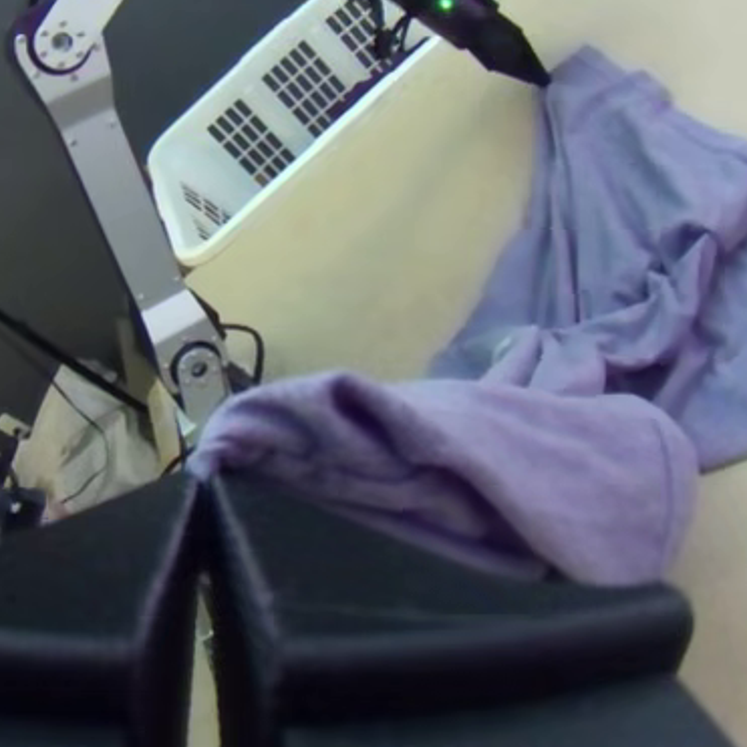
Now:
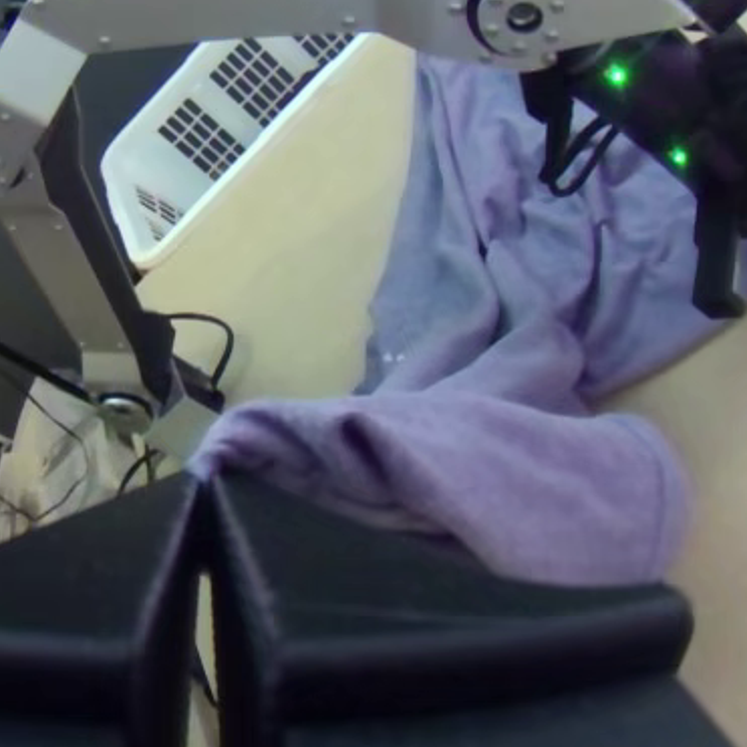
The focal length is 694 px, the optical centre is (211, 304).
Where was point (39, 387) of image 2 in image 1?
[64, 375]
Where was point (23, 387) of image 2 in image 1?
[47, 374]
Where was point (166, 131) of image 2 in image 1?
[214, 130]
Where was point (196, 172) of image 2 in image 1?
[242, 174]
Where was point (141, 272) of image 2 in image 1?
[187, 269]
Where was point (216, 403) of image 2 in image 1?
hidden
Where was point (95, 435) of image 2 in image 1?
[116, 428]
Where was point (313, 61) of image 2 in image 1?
[365, 71]
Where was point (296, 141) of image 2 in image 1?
[349, 152]
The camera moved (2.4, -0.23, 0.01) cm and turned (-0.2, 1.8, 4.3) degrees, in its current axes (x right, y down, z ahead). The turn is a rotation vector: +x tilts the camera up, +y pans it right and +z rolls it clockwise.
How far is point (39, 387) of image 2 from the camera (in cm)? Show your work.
Same point in image 1: (64, 375)
Lens distortion: small
Without the rotation = (64, 375) rotated by (0.2, -1.8, -4.3) degrees = (47, 385)
Disparity in x = 47 - 39 = 8 px, too small to triangulate
Depth ≈ 193.6 cm
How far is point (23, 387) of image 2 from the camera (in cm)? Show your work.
Same point in image 1: (47, 374)
Lens distortion: small
Without the rotation = (47, 374) rotated by (0.2, -1.8, -4.3) degrees = (30, 385)
Disparity in x = 30 - 23 = 7 px, too small to triangulate
Depth ≈ 201.9 cm
